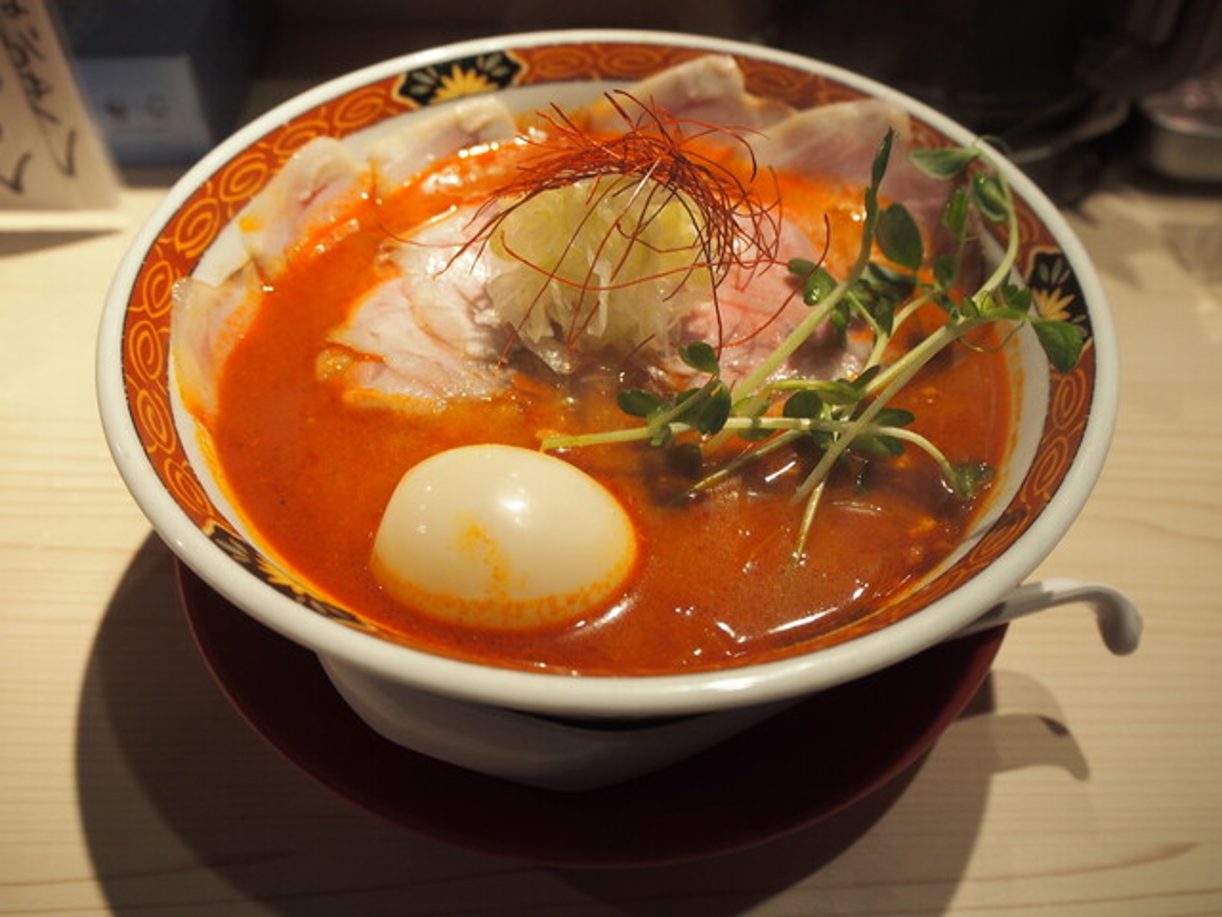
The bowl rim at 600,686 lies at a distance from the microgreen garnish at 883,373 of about 12.2 cm.
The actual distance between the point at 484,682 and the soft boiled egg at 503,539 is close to 4.6 cm.
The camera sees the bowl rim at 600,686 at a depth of 25.0 cm.
